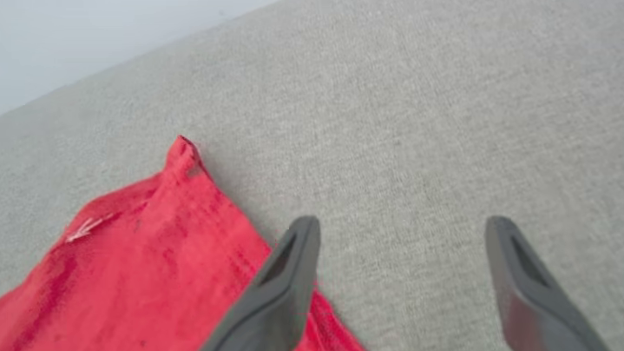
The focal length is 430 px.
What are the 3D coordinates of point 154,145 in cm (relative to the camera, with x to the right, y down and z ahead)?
(-10.7, -2.0, 32.3)

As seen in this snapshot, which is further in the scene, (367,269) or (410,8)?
(410,8)

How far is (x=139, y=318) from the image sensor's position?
22.0 cm

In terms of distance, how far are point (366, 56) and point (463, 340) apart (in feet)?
0.660

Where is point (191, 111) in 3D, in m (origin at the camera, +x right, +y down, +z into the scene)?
(-0.085, -0.046, 0.335)

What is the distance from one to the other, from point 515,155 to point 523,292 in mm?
139

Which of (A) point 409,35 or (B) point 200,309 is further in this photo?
(A) point 409,35

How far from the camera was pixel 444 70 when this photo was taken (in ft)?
0.825

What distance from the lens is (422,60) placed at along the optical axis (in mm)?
267

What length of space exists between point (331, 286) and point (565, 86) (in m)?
0.161

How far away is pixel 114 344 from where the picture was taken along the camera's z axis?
216 millimetres

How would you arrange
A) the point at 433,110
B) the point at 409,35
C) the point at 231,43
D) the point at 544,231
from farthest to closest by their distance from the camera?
the point at 231,43, the point at 409,35, the point at 433,110, the point at 544,231

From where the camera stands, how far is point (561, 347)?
62mm

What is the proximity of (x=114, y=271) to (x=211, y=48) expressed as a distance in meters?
0.229

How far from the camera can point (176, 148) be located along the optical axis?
283mm

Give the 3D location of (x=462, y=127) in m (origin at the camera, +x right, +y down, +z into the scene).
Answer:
(0.080, -0.027, 0.219)

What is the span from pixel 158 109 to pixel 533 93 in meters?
0.274

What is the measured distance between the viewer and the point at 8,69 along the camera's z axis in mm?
675

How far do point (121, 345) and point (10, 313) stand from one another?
90 millimetres

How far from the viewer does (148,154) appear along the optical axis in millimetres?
317

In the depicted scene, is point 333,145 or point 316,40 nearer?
point 333,145

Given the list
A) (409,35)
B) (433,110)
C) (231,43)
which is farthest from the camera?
(231,43)

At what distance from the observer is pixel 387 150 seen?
0.229 m
